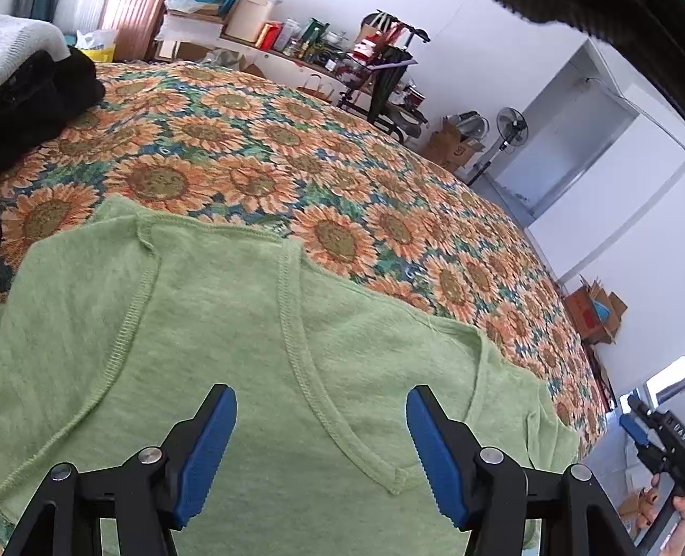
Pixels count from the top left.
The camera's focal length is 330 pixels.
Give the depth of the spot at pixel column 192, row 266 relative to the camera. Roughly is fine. 16 centimeters or so.
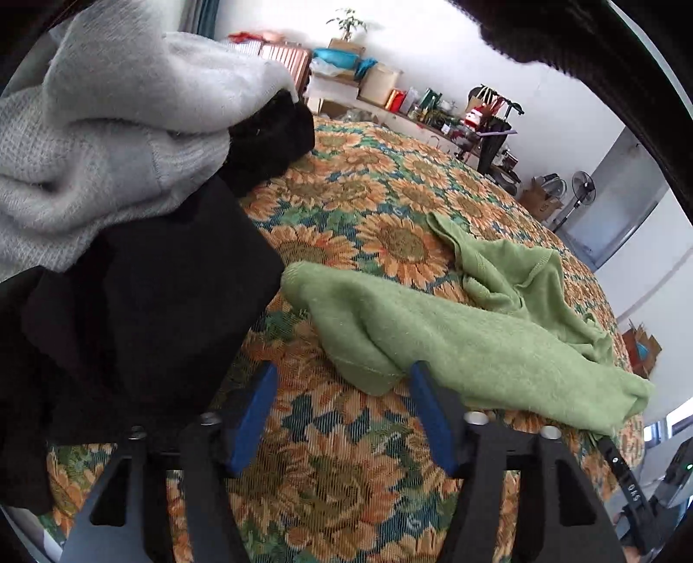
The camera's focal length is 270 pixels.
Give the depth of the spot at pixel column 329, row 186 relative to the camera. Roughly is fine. 26 centimeters or so.
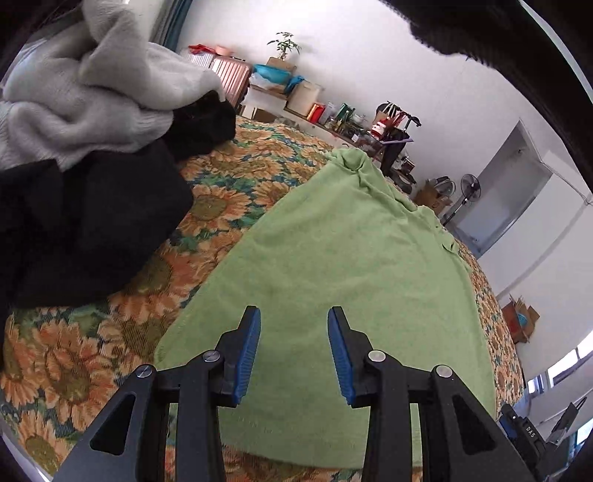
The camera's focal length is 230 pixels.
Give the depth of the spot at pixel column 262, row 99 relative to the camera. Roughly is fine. 164 centimeters or so.
